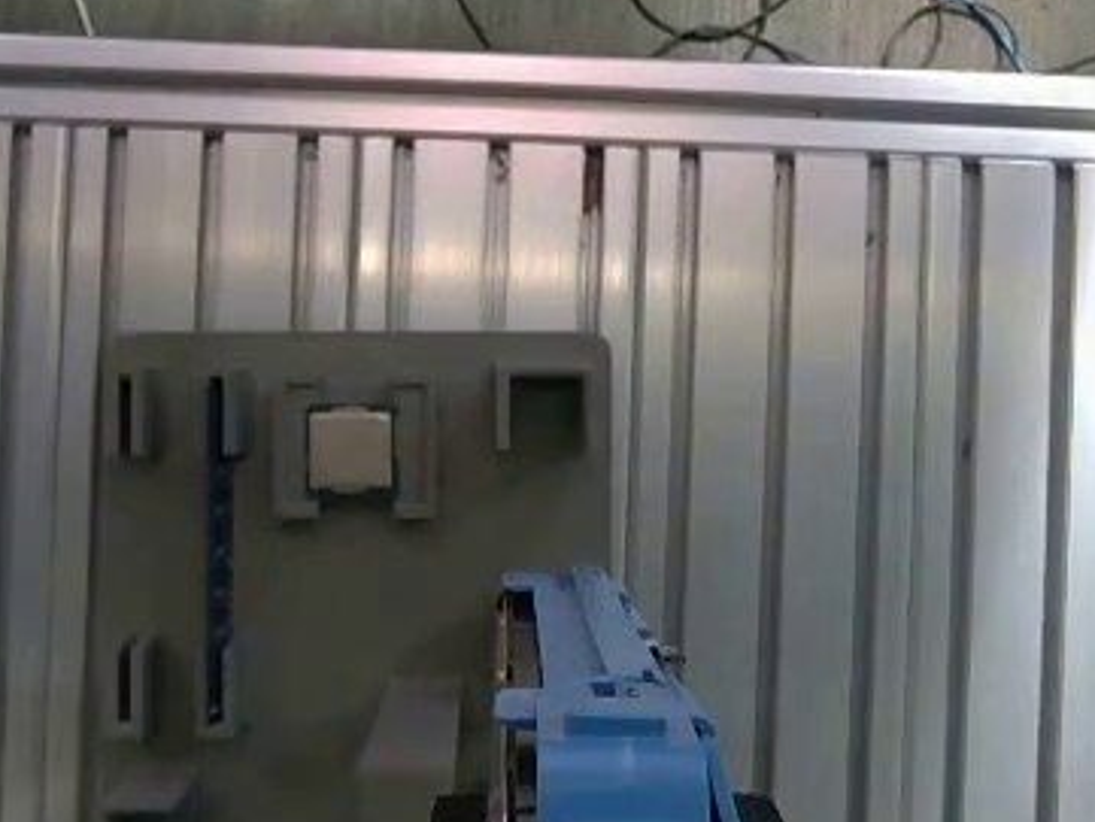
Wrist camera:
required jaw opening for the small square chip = 34 mm
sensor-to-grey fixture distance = 489 mm
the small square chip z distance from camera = 480 mm
